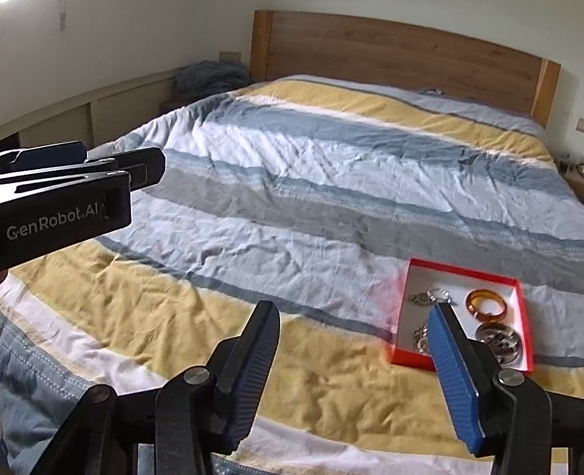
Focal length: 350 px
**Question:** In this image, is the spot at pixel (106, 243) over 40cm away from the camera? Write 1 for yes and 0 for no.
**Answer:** 1

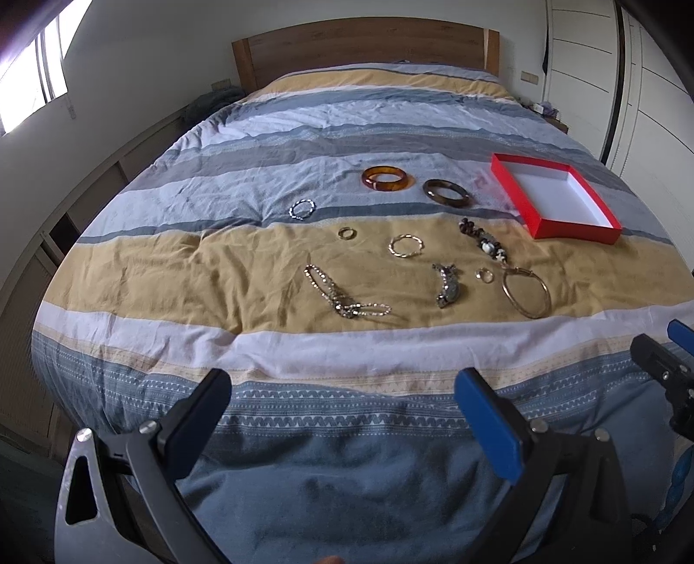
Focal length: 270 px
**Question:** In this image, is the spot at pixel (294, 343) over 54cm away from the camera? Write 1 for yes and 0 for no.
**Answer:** 0

